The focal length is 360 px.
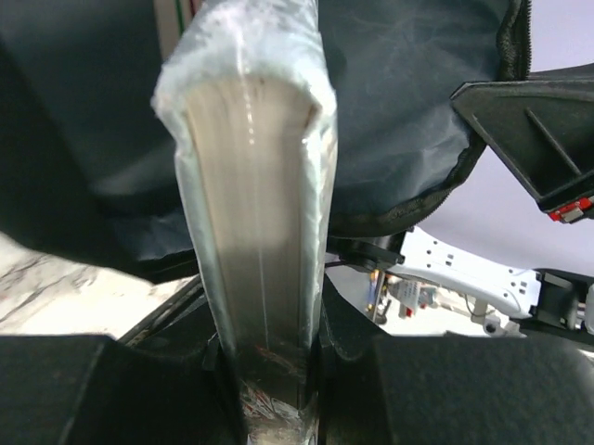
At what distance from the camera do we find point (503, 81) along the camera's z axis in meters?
0.181

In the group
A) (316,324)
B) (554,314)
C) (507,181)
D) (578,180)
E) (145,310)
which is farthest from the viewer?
(507,181)

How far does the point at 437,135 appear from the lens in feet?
0.646

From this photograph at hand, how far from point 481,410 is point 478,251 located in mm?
843

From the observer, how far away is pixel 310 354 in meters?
0.086

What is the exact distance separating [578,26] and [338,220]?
562 mm

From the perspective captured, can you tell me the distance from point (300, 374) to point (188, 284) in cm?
30.6

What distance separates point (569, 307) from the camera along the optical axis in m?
0.468

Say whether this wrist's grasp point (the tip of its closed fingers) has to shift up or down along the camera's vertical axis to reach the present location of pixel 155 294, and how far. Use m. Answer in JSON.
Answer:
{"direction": "down", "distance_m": 0.043}

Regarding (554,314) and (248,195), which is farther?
(554,314)

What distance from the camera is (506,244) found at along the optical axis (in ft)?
2.445

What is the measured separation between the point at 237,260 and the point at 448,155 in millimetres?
171

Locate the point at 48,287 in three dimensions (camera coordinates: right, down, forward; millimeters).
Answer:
(-172, 42, 247)

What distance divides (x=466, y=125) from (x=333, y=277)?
1.792ft

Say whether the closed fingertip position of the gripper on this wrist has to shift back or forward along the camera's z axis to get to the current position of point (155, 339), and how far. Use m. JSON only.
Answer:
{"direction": "back", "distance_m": 0.075}

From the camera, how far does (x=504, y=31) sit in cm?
15.9

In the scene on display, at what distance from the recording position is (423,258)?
1.604ft

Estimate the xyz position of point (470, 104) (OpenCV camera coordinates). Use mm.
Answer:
(88, -64, 187)

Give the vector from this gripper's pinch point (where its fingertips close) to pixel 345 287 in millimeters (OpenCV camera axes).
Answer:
(107, 116, 656)

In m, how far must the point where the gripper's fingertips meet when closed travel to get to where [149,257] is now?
0.100

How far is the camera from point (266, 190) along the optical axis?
0.203 ft

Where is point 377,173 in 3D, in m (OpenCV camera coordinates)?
(0.046, -0.032, 0.216)

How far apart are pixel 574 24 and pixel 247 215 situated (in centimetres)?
69.4

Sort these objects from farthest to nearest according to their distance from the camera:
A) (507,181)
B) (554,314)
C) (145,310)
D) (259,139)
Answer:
(507,181) > (554,314) > (145,310) > (259,139)

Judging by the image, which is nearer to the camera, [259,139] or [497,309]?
[259,139]

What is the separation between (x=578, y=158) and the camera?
196 mm
